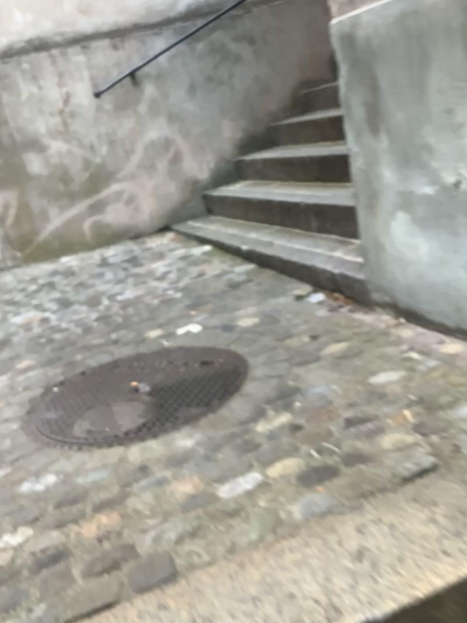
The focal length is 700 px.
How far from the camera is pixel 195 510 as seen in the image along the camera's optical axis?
1492mm

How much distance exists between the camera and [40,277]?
13.7ft

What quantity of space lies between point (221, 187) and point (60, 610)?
12.0ft

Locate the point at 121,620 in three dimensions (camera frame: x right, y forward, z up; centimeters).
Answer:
(-20, 121, -54)

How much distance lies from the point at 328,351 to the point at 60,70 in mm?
3309

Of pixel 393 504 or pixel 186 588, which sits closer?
pixel 186 588

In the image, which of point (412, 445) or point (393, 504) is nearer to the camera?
point (393, 504)

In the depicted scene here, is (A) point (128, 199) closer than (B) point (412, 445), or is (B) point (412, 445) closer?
(B) point (412, 445)

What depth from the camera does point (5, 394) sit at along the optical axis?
7.95 ft

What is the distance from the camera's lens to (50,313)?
3.31m

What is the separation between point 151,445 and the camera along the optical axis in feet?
5.99

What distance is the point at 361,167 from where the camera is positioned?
2.27 metres

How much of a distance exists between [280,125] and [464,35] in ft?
10.5

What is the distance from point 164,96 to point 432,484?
3.98 meters

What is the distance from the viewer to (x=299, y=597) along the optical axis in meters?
1.19

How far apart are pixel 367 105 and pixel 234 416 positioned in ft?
3.38

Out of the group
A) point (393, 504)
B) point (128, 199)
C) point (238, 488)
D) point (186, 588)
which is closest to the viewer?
point (186, 588)

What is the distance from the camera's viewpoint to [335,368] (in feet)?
6.76

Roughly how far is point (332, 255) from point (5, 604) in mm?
2013

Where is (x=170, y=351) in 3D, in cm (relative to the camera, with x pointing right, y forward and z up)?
(-23, 251, -15)

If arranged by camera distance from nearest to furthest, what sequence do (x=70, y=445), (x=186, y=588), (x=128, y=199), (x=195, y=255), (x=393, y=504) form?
(x=186, y=588) → (x=393, y=504) → (x=70, y=445) → (x=195, y=255) → (x=128, y=199)

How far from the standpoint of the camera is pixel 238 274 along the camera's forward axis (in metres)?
3.32

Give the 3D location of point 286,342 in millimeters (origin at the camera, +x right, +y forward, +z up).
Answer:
(180, 2348, -104)
